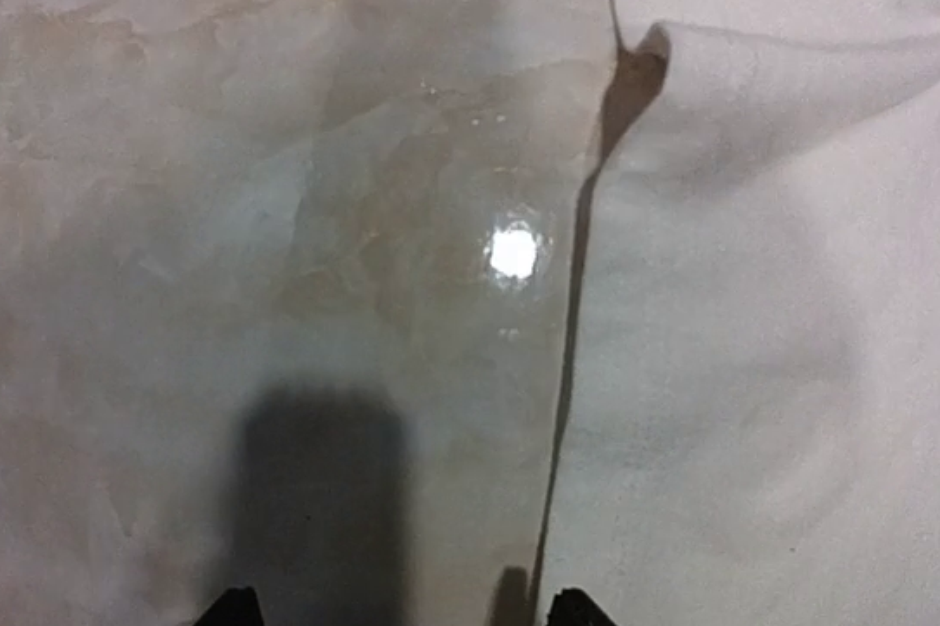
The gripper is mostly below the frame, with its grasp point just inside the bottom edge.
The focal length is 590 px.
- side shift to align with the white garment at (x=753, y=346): right: 0.079 m
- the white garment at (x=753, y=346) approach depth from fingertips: 0.042 m
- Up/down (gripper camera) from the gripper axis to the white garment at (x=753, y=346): up
